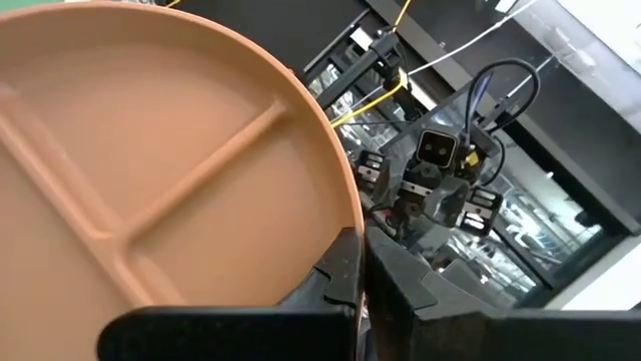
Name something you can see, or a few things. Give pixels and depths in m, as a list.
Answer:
- tan divided plastic plate (151, 150): 0.135 m

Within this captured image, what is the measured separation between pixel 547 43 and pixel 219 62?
3725mm

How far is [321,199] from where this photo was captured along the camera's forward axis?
12.7 cm

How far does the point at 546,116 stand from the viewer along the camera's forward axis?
9.831ft

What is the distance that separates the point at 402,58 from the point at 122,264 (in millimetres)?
1015

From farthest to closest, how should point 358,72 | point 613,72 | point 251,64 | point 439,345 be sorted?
point 613,72 > point 358,72 > point 251,64 > point 439,345

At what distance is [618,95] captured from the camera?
109.67 inches

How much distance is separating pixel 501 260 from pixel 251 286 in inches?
140.58

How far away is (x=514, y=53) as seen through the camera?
3026 millimetres

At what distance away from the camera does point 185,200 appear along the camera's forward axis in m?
0.132

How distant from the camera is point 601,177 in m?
2.912

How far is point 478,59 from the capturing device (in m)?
3.047

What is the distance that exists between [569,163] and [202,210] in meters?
3.639

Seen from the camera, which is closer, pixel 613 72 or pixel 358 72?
pixel 358 72

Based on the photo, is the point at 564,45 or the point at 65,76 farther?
the point at 564,45

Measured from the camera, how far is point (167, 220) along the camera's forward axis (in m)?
0.131

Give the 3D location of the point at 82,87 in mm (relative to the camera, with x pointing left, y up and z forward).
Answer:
(102, 41, 136)

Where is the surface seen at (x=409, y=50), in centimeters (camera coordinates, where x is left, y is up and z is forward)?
(-81.6, 126.5, 307.2)
